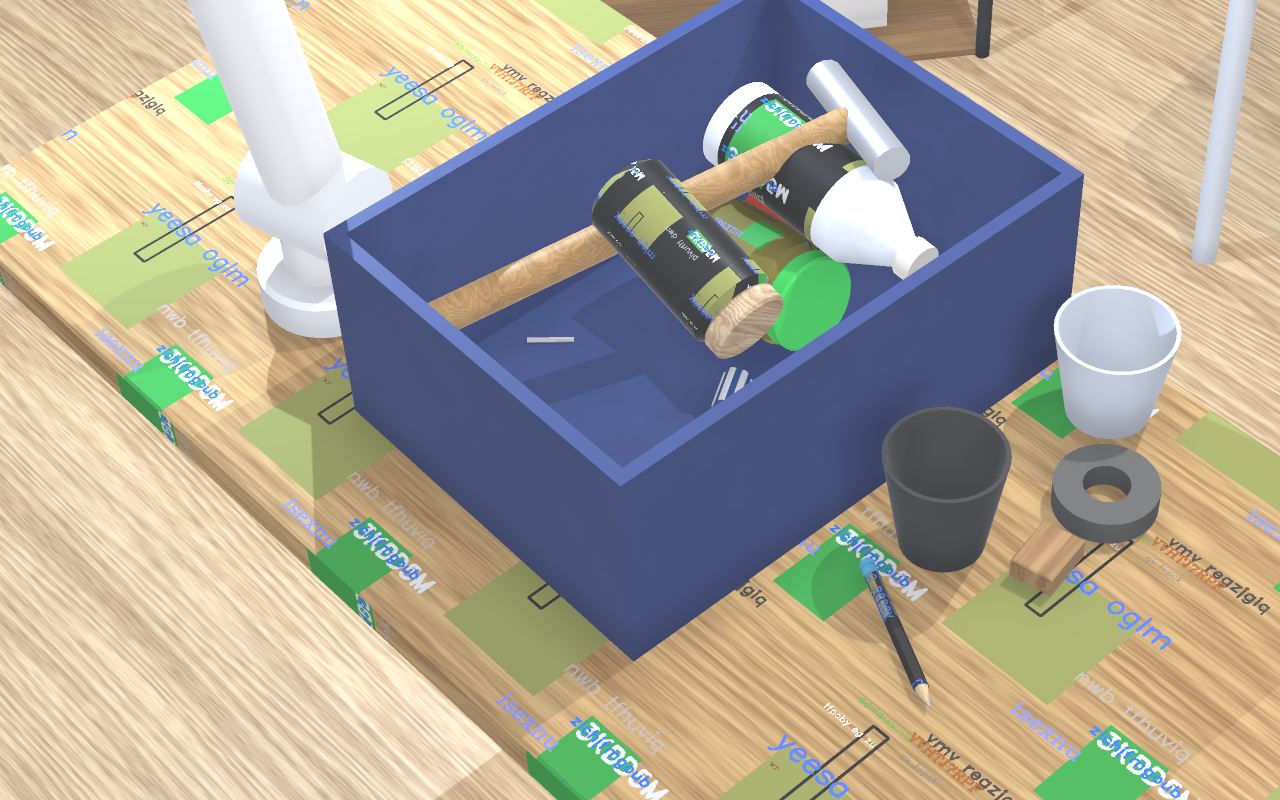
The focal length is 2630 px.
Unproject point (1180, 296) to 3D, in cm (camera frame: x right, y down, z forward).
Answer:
(59.9, -11.5, 292.1)

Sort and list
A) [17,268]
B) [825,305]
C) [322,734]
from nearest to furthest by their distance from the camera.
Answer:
[825,305], [17,268], [322,734]

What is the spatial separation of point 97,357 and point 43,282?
0.089 metres

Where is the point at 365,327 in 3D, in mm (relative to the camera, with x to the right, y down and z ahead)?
(-182, -48, 1748)

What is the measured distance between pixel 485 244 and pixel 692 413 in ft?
0.607

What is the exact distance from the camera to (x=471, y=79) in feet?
6.842

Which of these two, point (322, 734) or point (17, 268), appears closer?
point (17, 268)

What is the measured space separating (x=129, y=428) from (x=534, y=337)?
1087mm

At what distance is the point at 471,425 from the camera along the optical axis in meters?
1.692

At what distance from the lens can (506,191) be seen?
1.807 metres

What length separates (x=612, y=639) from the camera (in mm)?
1691

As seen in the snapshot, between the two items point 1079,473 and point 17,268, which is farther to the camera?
point 17,268

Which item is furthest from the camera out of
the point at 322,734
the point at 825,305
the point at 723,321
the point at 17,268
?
the point at 322,734

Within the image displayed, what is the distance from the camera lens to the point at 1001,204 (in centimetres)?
180.0

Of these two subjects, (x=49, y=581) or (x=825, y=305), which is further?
(x=49, y=581)

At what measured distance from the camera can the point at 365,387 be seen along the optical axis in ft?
5.925

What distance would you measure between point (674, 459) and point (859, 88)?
402 millimetres

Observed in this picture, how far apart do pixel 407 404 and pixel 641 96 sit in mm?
281

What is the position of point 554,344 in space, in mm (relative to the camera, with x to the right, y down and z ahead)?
(-61, -40, 1876)

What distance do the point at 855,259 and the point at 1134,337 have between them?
205 mm

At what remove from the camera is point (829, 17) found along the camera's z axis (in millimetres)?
1850

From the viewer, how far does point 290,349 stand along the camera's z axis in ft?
6.197

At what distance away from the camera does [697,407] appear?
1.828 m
